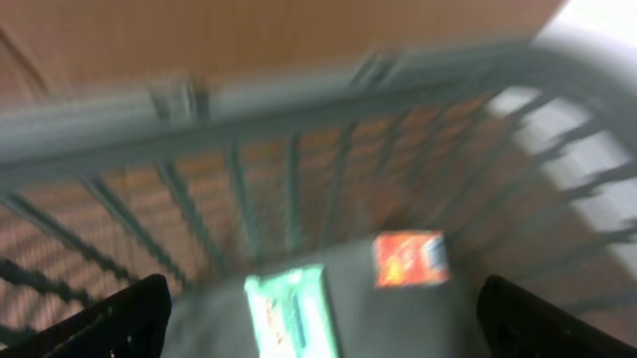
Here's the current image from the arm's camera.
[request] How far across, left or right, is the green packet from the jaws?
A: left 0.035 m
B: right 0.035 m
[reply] A
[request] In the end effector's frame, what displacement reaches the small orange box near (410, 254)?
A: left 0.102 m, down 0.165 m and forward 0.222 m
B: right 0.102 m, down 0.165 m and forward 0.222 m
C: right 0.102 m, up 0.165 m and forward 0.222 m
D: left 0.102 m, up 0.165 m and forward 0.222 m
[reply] B
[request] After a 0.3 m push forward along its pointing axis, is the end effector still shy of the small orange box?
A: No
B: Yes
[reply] A
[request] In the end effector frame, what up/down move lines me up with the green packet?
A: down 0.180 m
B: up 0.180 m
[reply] A
